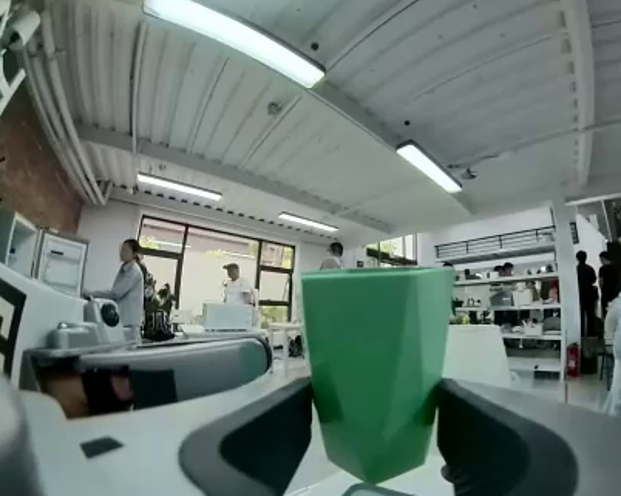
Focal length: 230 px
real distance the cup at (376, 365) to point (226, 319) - 247.7 cm
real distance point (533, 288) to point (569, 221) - 117.1 cm
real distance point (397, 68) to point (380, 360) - 227.2 cm
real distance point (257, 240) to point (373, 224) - 292.2 cm
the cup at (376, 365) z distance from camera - 7.2 cm
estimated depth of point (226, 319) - 229.3 cm
